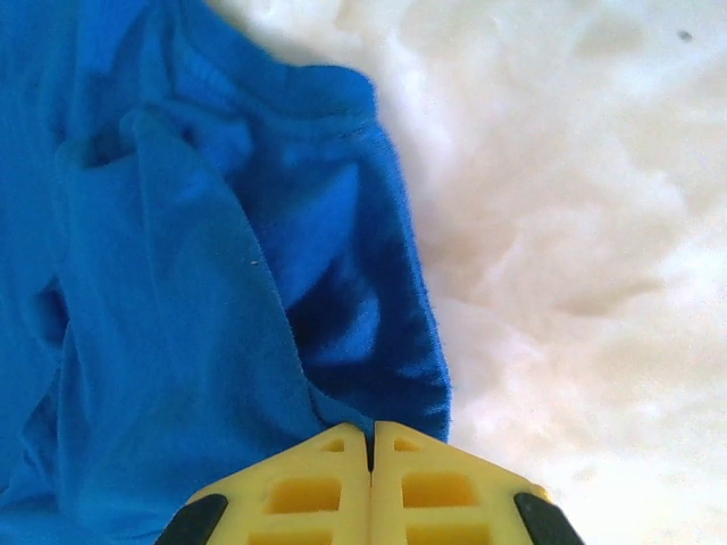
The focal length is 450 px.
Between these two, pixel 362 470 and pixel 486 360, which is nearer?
pixel 362 470

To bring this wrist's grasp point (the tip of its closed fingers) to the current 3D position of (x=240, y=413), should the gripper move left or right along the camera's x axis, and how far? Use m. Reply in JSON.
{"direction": "left", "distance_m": 0.038}

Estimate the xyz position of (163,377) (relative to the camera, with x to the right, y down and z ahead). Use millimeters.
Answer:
(-73, 37, 162)

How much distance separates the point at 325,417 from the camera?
0.112m

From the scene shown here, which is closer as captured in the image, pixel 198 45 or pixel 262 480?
pixel 262 480

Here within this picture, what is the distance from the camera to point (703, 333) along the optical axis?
10.0cm

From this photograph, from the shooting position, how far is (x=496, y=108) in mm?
121

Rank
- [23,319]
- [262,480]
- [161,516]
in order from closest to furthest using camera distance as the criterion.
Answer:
[262,480]
[161,516]
[23,319]

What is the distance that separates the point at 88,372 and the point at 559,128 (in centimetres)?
19.9

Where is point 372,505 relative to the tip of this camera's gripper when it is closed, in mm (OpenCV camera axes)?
(1, -4, -32)

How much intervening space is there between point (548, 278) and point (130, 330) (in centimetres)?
15.2

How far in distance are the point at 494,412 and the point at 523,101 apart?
85 millimetres

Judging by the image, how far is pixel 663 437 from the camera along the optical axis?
0.106 meters

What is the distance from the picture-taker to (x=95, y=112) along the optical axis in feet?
0.626

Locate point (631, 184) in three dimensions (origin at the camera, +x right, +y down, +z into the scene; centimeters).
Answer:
(6.4, -2.2, 10.6)

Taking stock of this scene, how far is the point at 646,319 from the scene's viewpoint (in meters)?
0.106

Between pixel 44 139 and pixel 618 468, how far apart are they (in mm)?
259

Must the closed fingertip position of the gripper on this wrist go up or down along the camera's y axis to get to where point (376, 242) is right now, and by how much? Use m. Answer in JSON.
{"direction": "up", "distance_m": 0.046}

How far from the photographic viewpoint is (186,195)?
153 mm

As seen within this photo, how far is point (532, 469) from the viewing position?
0.121 metres

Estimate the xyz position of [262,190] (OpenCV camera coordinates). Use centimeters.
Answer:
(-3.4, -2.9, 15.1)

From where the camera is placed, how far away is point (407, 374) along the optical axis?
5.10 inches

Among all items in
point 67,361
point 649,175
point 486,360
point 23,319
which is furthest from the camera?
point 23,319

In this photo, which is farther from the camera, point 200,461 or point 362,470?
point 200,461

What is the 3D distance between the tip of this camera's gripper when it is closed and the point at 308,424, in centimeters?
3.0

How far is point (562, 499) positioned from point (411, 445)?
0.065 m
